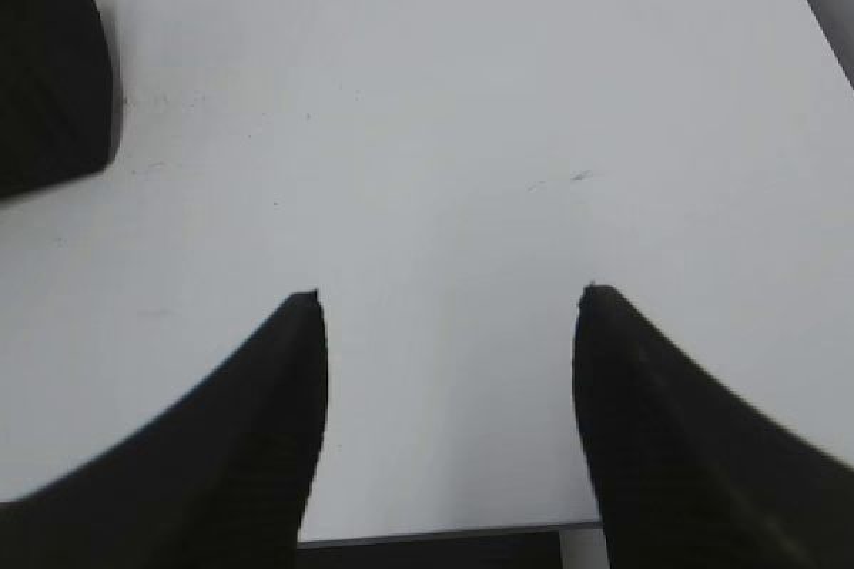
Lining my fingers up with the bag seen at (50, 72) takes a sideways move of 19.8 cm left.
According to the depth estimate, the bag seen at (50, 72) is 35.6 cm from the camera.
